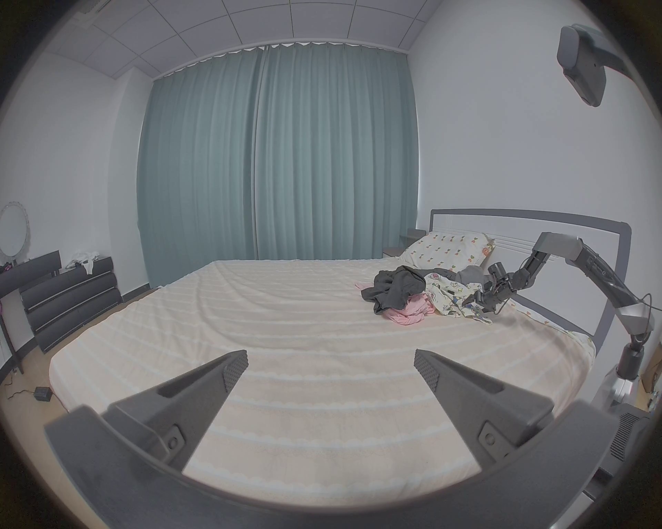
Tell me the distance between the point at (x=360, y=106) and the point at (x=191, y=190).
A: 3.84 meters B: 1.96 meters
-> B
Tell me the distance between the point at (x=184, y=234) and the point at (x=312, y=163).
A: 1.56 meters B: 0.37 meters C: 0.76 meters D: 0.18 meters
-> A
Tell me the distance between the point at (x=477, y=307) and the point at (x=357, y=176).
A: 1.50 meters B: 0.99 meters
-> A
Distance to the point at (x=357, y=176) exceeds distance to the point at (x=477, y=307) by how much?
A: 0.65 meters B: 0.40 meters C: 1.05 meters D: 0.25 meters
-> C
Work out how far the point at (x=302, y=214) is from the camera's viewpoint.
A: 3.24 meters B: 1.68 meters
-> B
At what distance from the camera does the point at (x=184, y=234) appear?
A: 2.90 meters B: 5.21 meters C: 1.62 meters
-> C
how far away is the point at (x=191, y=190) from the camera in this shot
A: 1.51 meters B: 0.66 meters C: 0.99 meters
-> A
